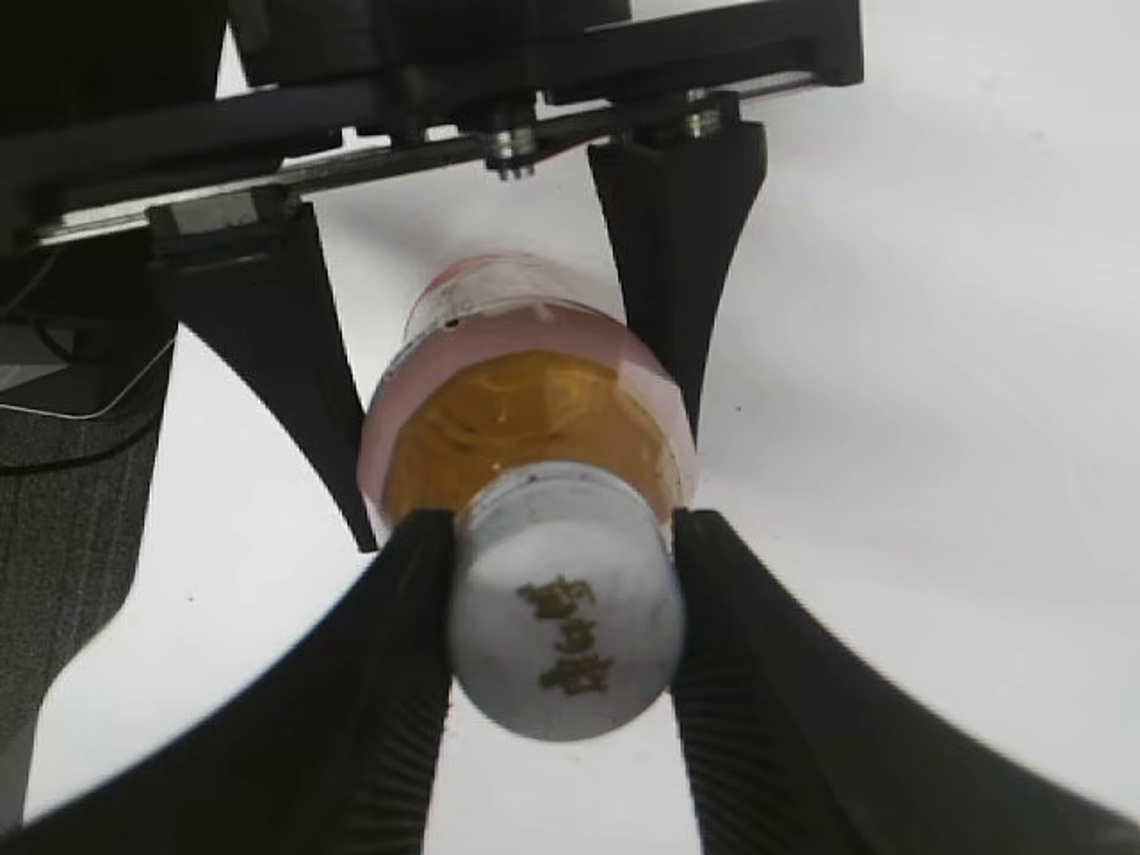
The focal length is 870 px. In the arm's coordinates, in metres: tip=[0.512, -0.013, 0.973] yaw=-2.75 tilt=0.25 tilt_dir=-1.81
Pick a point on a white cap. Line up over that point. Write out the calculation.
White cap: pixel (565, 617)
Spot straight below the gripper: (565, 578)
Gap right in the picture ≈ -0.003 m
Gap up in the picture ≈ 0.005 m (measured in the arm's xy plane; from this camera angle, the point appears below the landing spot)
Picture right, in the arm's axes = (cos(yaw), sin(yaw)) = (cos(-2.75), sin(-2.75)) = (-0.924, -0.382)
Picture up, in the arm's axes = (-sin(yaw), cos(yaw)) = (0.382, -0.924)
Move = gap right · picture right + gap up · picture up = -0.003 · (-0.924, -0.382) + 0.005 · (0.382, -0.924) = (0.005, -0.003) m
Target = tip + move = (0.512, -0.013) + (0.005, -0.003) = (0.517, -0.016) m
Length of the move = √(0.005² + (-0.003)²) = 0.006 m
Lined up to begin with (within 0.02 m)? 0.006 < 0.02, so yes
